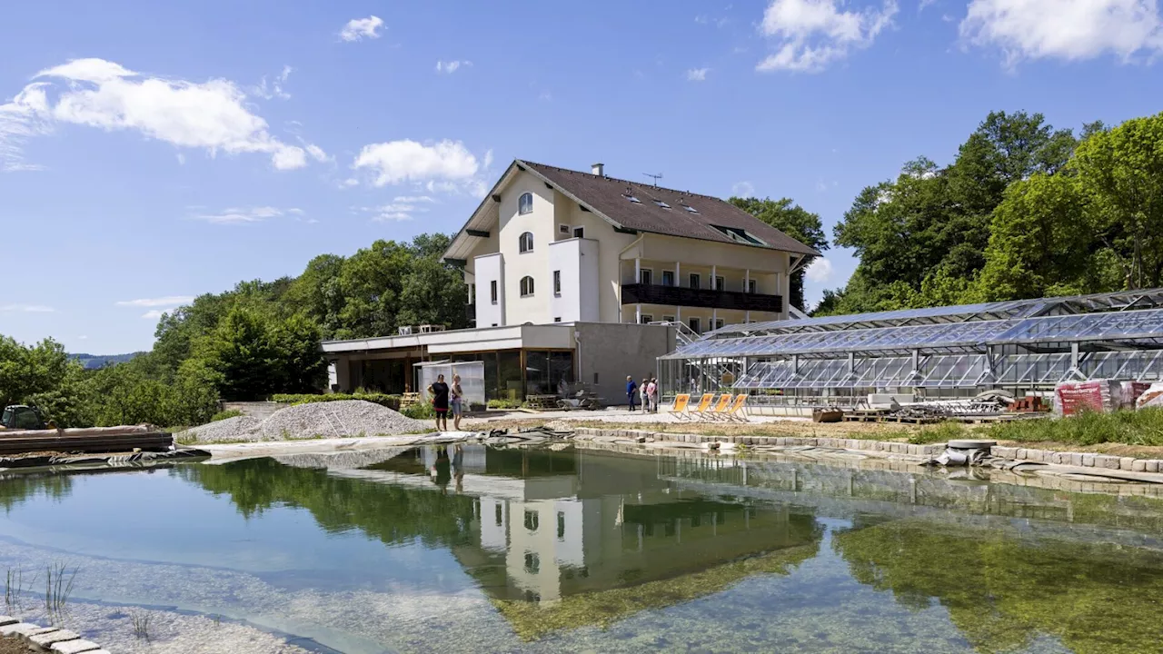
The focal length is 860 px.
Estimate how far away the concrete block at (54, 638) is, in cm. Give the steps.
Edge pixels: (29, 644), (78, 634)
True size ≈ 31.0 cm
Size in pixels = sqrt((78 - 29)^2 + (644 - 634)^2) = 50 px
Depth = focal length * true size / size in pixels = 860 * 31.0 / 50 = 533.2 cm
